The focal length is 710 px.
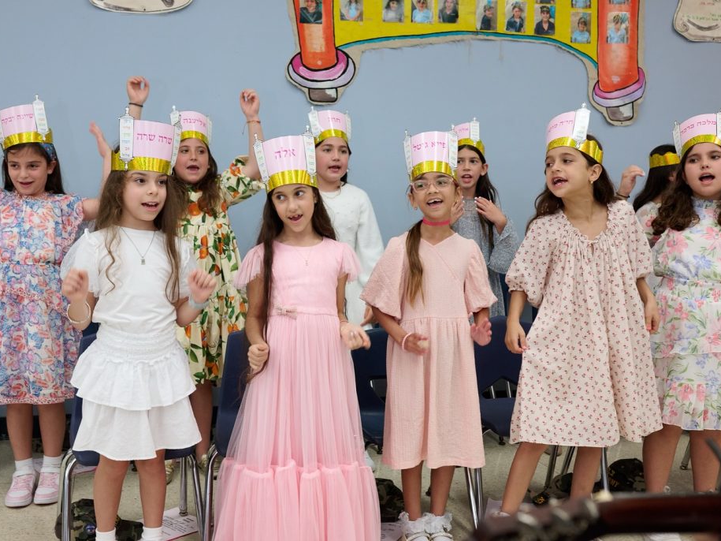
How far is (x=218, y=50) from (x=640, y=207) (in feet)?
7.62

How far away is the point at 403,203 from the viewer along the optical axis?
160 inches

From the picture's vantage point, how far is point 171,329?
2.24 meters

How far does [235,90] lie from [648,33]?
246 centimetres

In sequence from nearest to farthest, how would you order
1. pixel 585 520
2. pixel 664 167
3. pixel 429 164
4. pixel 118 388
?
1. pixel 585 520
2. pixel 118 388
3. pixel 429 164
4. pixel 664 167

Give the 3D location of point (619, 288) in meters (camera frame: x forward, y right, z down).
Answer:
(2.40, 0.88, 0.06)

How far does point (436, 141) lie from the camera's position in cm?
246

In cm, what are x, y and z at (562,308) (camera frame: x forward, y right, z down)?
(240, 68, 13)

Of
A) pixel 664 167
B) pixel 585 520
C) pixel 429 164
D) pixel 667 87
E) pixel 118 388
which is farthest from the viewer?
pixel 667 87

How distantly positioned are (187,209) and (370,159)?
4.41 feet

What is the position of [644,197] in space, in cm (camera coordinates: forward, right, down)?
(354, 142, -36)

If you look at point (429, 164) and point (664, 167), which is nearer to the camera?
point (429, 164)

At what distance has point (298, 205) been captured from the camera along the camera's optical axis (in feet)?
7.52

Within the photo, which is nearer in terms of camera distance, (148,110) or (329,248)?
(329,248)

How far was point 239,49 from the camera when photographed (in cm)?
380

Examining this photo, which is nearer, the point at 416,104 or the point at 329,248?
the point at 329,248

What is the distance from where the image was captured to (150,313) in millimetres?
2181

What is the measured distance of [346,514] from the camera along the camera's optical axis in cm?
215

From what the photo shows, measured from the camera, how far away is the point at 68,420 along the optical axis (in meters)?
3.85

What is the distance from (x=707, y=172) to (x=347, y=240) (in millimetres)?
1481

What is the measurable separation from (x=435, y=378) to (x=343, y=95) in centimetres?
207

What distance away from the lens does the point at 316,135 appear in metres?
3.16

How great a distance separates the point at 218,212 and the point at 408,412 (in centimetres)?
125
